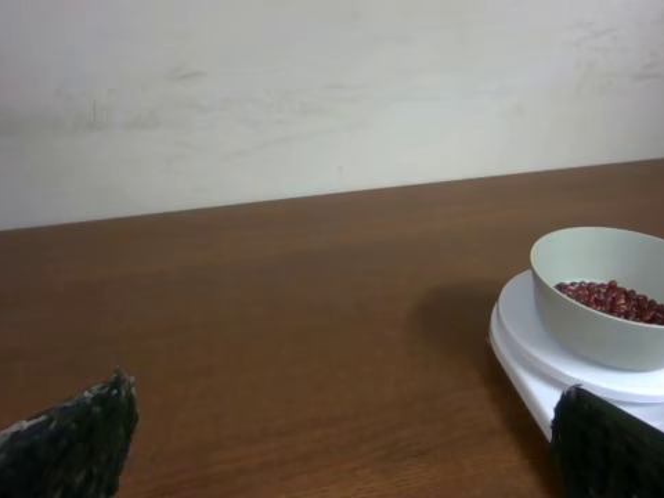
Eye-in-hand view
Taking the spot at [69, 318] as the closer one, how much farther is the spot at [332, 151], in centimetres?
~19.8 cm.
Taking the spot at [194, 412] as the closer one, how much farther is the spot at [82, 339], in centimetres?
~7.6 cm.
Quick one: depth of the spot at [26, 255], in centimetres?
~52.7 cm.
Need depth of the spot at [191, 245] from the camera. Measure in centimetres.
~52.7 cm.
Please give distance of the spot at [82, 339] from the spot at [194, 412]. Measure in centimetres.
~14.5 cm.
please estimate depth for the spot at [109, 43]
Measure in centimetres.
~51.3 cm.
